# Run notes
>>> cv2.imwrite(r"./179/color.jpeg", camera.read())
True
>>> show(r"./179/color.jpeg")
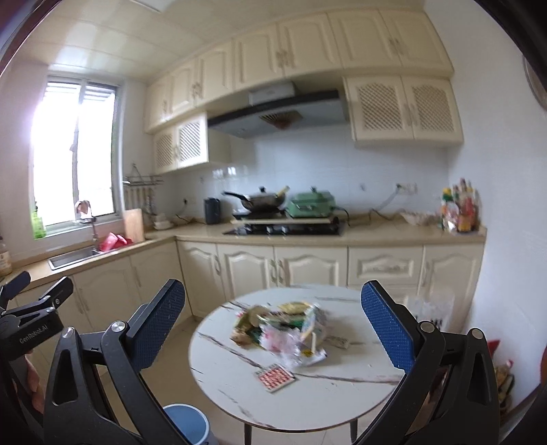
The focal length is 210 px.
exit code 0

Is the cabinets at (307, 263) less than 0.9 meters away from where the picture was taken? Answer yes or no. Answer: No.
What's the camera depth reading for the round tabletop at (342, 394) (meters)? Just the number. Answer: 0.28
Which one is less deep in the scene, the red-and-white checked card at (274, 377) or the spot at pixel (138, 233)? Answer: red-and-white checked card at (274, 377)
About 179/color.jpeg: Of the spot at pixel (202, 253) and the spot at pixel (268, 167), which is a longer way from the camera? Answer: spot at pixel (268, 167)
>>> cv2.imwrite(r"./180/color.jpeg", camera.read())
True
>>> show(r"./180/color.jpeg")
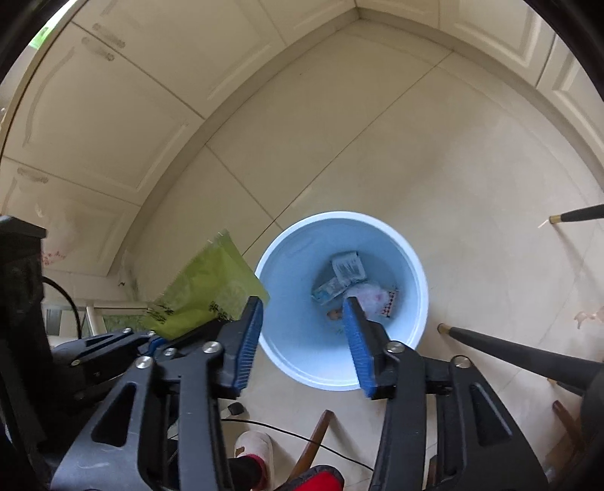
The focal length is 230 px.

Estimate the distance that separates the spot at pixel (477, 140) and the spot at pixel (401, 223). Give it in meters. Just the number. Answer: 0.31
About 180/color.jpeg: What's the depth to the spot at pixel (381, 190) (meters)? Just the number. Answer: 0.48
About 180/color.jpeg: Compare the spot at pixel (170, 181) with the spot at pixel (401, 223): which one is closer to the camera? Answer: spot at pixel (401, 223)
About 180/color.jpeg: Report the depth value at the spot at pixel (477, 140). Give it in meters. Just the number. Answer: 0.41
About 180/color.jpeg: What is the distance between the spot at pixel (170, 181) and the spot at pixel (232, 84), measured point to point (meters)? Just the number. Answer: 0.40
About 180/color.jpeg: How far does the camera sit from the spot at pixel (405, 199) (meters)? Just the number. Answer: 0.46
